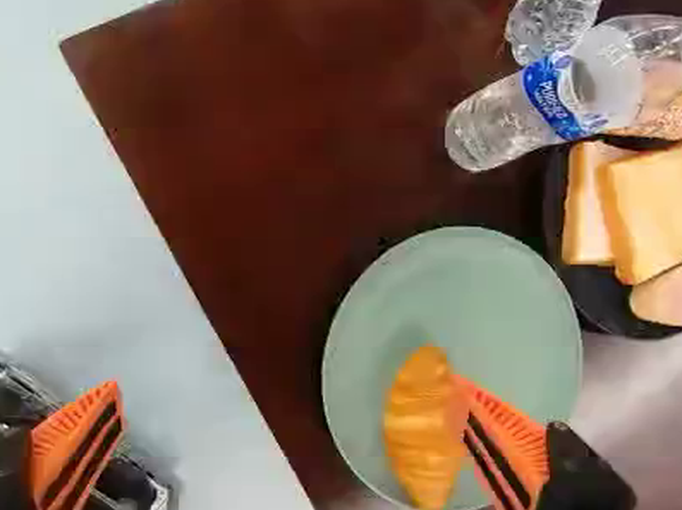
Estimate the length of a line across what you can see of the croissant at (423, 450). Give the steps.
Actual size ≈ 14.1 cm
Opposite edges: (421, 508), (428, 345)
Size in pixels = √((428 - 421)² + (508 - 345)²) = 163 px
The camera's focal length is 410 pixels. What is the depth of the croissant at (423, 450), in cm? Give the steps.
Depth = focal length × actual size / size in pixels = 410 × 14.1 / 163 = 35.5 cm
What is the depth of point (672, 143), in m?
0.393
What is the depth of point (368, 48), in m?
0.356
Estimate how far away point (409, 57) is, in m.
0.364
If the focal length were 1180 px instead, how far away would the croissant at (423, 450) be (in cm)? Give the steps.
Depth = focal length × actual size / size in pixels = 1180 × 14.1 / 163 = 102.1 cm
